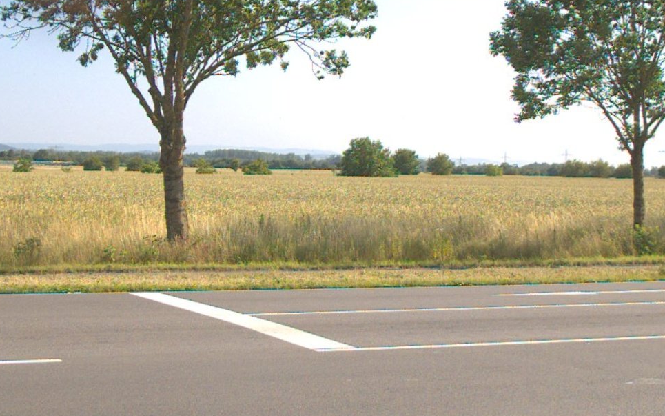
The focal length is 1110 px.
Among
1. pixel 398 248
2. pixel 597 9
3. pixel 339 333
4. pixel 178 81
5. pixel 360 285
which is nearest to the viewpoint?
pixel 339 333

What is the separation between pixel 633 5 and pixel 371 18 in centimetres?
1121

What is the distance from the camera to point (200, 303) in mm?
15477

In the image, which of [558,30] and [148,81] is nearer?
[148,81]

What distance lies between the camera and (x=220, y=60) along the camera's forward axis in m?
28.0

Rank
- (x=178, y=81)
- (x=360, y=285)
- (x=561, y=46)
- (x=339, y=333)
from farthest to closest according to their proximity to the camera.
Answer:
1. (x=561, y=46)
2. (x=178, y=81)
3. (x=360, y=285)
4. (x=339, y=333)

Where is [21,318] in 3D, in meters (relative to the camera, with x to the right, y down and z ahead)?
(-3.71, 1.25, 13.07)

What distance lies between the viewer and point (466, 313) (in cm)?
1473

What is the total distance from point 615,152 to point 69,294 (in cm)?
2149

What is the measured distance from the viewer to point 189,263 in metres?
26.4

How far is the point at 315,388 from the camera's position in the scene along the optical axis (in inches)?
345

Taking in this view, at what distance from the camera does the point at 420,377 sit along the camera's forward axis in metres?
9.44

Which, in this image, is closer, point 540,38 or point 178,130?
point 178,130

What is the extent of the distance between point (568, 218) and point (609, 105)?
5.04 meters

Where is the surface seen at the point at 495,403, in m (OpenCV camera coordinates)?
(1.20, 1.37, 8.36)

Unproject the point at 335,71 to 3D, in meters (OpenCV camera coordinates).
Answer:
(0.07, -3.35, 28.64)

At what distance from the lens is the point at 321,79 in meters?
28.4

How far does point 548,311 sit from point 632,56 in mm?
18472

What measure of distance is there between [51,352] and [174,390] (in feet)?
7.53

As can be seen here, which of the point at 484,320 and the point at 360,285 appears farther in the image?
the point at 360,285

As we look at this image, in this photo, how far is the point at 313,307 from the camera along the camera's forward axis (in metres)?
15.1

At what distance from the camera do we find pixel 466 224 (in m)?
35.9

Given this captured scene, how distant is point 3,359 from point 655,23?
3035 cm
